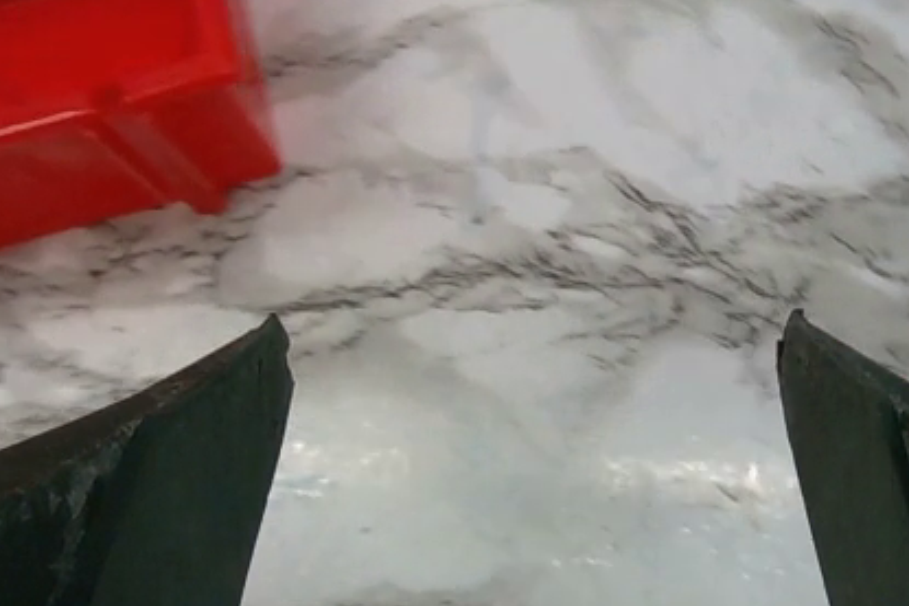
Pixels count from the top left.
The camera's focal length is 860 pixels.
Input: How far in front of the end effector tip, along its axis, is the red bin located at column 62, row 64? Reply in plain English.
Output: Approximately 17.3 cm.
Input: In order to align with the red bin located at column 62, row 64, should the arm translate left or right? Reply in plain English.
Output: Should be left.
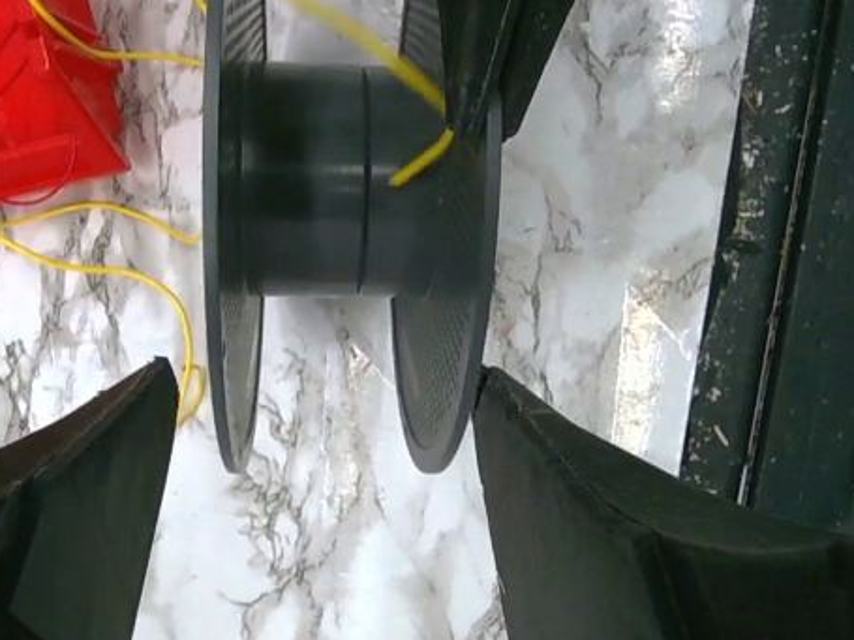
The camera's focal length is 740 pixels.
Input: How far in front of the end effector tip, along its axis, is the spool located at column 305, row 139? Reply in plain English.
Output: Approximately 9.2 cm.
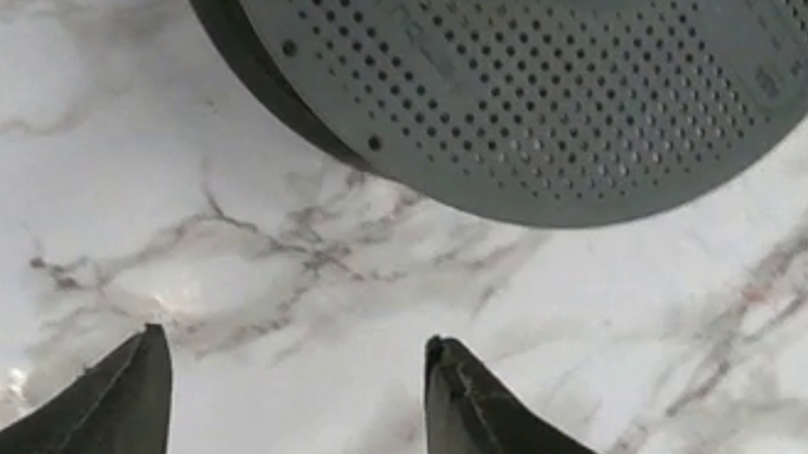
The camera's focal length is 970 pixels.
Input: How far in front of the end effector tip, along its axis, is the flange located at column 580, row 65? Reply in plain English.
Output: Approximately 10.6 cm.
